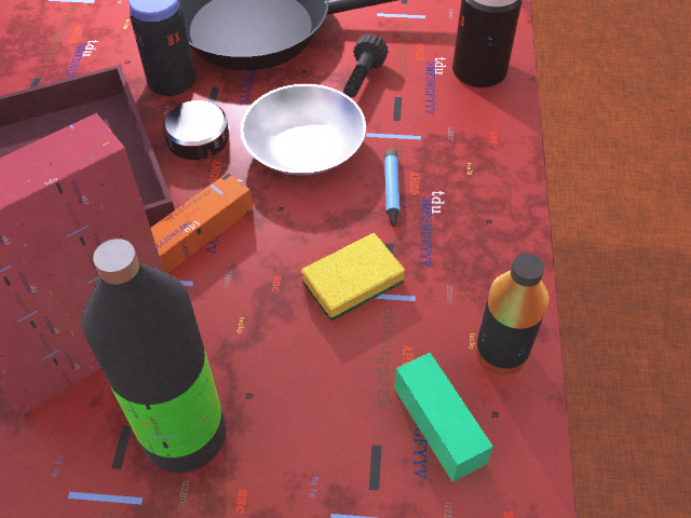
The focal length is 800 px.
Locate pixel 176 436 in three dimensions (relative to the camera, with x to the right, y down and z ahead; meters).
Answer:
(-0.157, 0.165, 0.740)

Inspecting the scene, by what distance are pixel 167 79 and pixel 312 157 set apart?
236 mm

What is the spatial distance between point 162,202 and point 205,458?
319mm

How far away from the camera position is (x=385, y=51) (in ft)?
3.76

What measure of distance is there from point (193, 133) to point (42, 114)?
236 mm

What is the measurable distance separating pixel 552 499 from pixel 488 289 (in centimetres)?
25.2

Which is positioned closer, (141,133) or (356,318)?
(356,318)

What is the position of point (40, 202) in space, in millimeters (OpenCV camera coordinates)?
(-255, -47, 666)

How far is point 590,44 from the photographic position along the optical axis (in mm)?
2150

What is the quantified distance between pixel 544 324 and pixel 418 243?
0.18 metres

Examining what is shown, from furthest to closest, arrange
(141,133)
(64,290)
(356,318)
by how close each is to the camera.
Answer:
(141,133), (356,318), (64,290)

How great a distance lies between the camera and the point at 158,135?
3.578ft

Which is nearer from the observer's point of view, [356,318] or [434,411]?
[434,411]

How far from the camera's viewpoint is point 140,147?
3.521 ft

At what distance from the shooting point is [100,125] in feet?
2.30

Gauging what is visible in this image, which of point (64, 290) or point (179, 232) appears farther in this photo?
point (179, 232)

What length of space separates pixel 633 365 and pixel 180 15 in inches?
42.50

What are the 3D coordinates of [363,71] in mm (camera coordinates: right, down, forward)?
(25, -262, 1120)

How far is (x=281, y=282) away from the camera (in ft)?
3.10

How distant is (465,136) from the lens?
3.570ft

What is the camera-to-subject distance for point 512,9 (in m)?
1.04

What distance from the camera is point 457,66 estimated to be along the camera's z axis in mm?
1137

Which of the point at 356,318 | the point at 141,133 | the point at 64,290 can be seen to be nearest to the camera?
the point at 64,290
